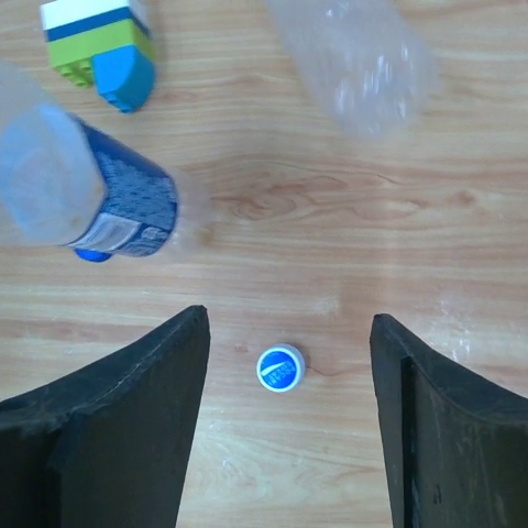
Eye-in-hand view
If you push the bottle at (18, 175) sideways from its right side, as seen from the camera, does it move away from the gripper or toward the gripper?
away from the gripper
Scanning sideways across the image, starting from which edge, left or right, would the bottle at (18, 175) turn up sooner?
left
